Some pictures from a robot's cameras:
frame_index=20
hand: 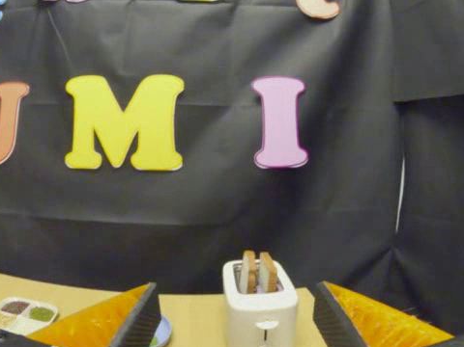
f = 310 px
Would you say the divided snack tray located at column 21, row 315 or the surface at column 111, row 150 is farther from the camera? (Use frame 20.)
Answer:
surface at column 111, row 150
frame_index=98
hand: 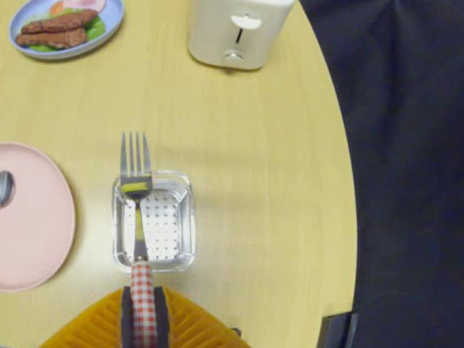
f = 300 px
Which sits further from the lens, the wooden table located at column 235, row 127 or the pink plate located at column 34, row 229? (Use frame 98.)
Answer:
wooden table
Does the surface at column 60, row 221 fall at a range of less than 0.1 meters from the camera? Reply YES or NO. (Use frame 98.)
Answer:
NO.
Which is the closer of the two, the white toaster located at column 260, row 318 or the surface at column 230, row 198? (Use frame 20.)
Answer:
white toaster located at column 260, row 318
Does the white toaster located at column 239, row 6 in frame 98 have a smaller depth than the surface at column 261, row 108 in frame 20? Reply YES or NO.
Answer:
YES.
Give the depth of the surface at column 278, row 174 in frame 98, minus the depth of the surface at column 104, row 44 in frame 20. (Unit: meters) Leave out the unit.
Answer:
-0.387
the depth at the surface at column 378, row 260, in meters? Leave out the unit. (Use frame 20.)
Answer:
0.911
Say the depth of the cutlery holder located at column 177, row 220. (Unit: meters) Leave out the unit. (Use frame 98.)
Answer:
0.352
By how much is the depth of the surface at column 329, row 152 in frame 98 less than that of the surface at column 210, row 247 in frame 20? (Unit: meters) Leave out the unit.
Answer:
0.419
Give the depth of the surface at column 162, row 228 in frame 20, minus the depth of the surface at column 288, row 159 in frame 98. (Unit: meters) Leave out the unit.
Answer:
0.417
